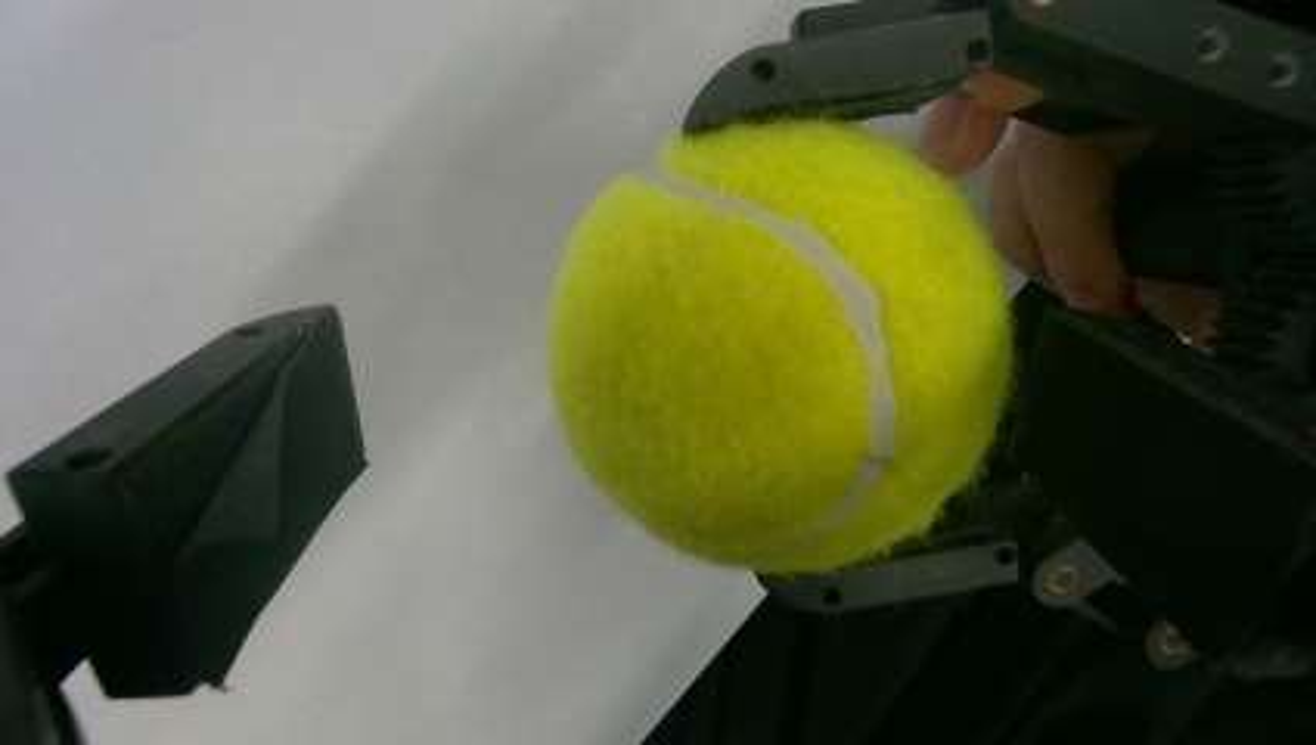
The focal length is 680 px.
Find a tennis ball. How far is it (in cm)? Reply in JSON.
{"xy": [780, 318], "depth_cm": 7.3}
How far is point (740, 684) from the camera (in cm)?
29.7
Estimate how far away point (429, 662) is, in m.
0.207
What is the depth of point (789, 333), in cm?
7.3
